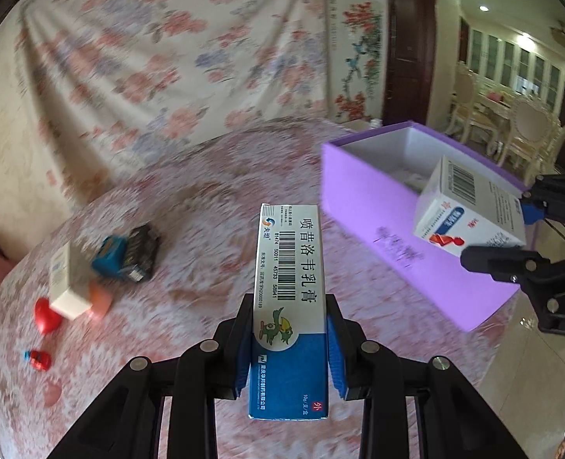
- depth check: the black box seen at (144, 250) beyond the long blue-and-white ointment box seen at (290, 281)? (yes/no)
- yes
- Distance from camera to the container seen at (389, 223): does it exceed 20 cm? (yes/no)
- yes
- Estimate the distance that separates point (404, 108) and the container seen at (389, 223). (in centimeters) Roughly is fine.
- About 202 cm.
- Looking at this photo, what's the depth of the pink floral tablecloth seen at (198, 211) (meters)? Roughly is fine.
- Somewhere near 0.41 m.
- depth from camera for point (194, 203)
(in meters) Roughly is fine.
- Looks like 0.43 m.
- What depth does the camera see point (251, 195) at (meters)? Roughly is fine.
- The depth is 0.43 m.
